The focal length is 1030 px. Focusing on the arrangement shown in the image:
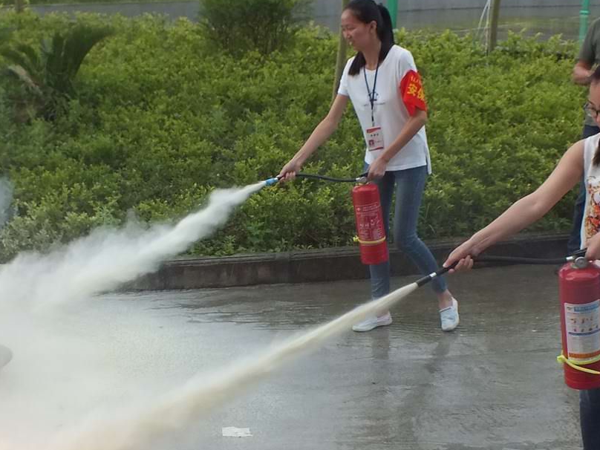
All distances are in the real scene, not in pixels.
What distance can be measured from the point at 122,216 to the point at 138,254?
2.65ft

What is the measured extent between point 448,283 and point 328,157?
78.0 inches

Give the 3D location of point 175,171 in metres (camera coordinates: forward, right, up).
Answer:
(8.45, -1.02, 0.44)

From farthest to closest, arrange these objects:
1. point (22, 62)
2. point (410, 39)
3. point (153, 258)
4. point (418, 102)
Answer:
point (410, 39) > point (22, 62) > point (153, 258) > point (418, 102)

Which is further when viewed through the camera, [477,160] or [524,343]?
[477,160]

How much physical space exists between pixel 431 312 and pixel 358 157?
239cm

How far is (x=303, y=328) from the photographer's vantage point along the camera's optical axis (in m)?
6.24

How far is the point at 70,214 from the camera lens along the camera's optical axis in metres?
7.34

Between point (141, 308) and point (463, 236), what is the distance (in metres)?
2.60

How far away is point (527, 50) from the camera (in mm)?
16233

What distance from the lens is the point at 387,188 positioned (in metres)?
6.05

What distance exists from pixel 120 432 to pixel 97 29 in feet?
24.3

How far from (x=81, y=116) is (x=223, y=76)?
252 cm

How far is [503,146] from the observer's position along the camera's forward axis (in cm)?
912

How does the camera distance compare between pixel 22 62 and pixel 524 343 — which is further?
pixel 22 62

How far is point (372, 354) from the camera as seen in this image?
5800 millimetres

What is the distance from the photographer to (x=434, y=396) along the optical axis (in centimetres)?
516

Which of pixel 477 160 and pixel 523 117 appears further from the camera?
pixel 523 117

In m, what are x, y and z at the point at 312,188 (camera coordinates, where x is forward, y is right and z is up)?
(7.98, 0.10, 0.28)

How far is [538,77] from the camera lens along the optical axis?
13.4 m

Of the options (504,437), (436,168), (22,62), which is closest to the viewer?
(504,437)

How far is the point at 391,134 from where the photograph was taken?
576cm

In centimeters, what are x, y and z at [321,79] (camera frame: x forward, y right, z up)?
(1186, 23, 163)
